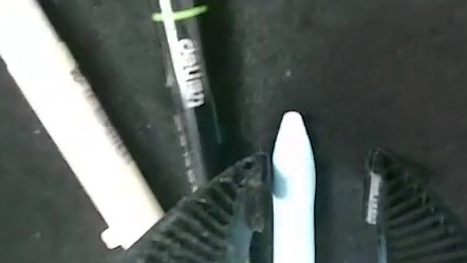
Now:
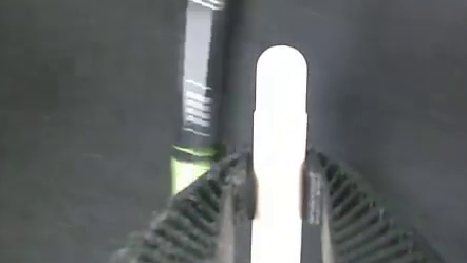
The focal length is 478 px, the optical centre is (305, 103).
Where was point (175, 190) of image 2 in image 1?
out of view
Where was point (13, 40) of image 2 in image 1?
[9, 162]
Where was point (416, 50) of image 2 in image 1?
out of view
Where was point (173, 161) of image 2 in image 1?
hidden
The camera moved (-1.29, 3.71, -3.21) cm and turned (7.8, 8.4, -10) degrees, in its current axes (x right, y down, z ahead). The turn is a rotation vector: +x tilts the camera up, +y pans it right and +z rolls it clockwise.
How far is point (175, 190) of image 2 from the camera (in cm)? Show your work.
In image 1: out of view, so can't triangulate
Estimated depth ≈ 16.2 cm
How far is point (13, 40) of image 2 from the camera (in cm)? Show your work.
In image 1: (9, 162)
Lens distortion: small
Without the rotation = (9, 162) rotated by (-7.8, -8.4, 10) degrees = (-119, 173)
Disparity in y = 173 - 40 = 133 px
Pixels from centre = 173 - 103 = 70 px
Depth = (focal length · move down - pixels from centre · move ahead) / disparity = (478 · 3.71 - 70 · (-3.21)) / 133 = (1773.38 - (-224.7)) / 133 = 1998.08 / 133 = 15.0 cm
